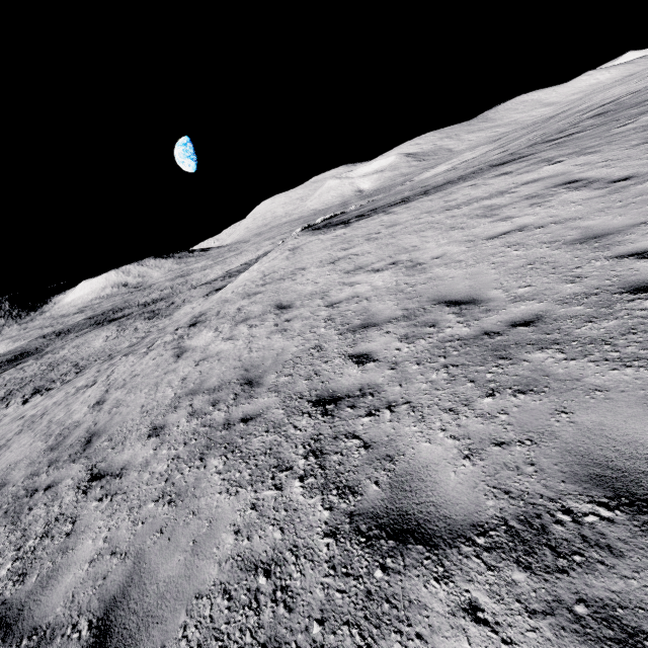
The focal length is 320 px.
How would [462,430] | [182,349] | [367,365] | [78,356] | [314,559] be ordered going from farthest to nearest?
1. [78,356]
2. [182,349]
3. [367,365]
4. [462,430]
5. [314,559]

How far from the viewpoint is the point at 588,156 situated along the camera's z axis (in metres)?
9.37

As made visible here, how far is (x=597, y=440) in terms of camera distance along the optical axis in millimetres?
2338

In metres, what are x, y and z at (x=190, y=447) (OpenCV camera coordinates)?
(-2.04, 1.88, 4.96)

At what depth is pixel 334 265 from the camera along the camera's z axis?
37.8 ft

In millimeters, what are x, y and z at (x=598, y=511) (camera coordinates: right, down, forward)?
(1663, 1136, 1960)

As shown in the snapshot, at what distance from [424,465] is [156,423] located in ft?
18.1

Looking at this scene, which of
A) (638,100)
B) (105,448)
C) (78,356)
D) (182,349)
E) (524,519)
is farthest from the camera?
(78,356)

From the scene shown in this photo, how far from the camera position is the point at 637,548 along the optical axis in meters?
1.74

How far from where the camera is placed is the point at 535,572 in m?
1.85

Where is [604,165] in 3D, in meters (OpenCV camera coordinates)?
(7.15, -4.03, 8.25)

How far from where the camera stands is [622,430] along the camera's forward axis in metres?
2.32

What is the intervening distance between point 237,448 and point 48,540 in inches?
109

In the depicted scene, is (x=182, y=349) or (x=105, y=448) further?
(x=182, y=349)

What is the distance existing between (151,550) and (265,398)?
2475 millimetres

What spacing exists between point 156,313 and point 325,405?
60013 mm

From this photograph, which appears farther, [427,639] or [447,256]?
[447,256]

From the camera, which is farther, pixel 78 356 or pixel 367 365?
pixel 78 356

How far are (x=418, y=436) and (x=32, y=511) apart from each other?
631 centimetres

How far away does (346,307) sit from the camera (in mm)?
7699

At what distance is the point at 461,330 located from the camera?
4.71 metres

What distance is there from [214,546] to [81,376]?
1346 inches

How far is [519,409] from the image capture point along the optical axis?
290 centimetres
